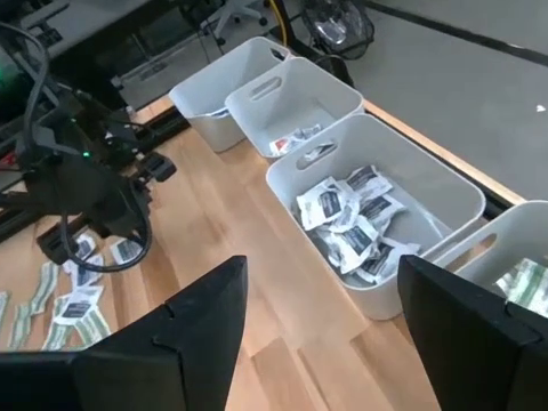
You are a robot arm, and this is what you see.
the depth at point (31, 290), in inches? Point (31, 290) sits about 22.2 in away.
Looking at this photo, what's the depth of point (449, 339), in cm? Approximately 7.7 cm.
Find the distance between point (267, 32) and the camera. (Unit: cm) It's roughly 290.4 cm from the lens.
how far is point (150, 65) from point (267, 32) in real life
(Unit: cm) Looks like 122.3 cm.
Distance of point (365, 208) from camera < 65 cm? yes
